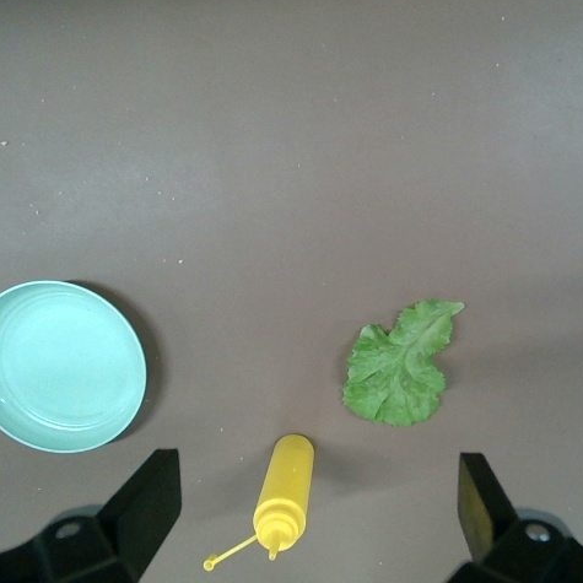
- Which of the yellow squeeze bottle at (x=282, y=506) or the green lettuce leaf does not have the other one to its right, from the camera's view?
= the green lettuce leaf
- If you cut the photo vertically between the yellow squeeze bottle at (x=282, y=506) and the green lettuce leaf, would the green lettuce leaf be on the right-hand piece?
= yes
